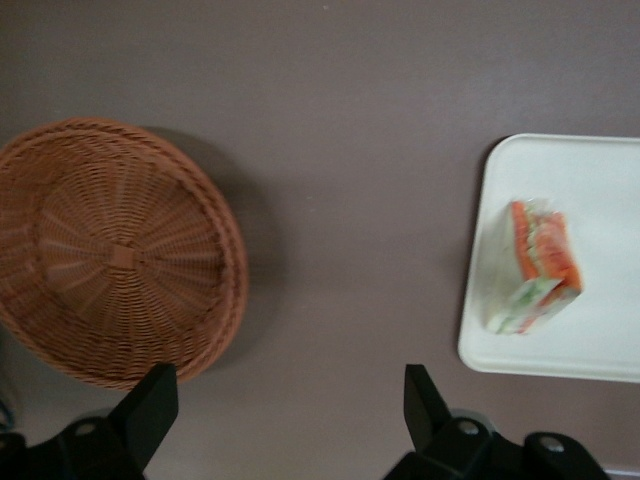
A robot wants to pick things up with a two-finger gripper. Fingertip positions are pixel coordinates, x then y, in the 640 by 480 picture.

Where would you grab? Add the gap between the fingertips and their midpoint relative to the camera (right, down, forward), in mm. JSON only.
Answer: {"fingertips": [[493, 272], [586, 286]], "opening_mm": 89, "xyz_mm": [206, 33, 367]}

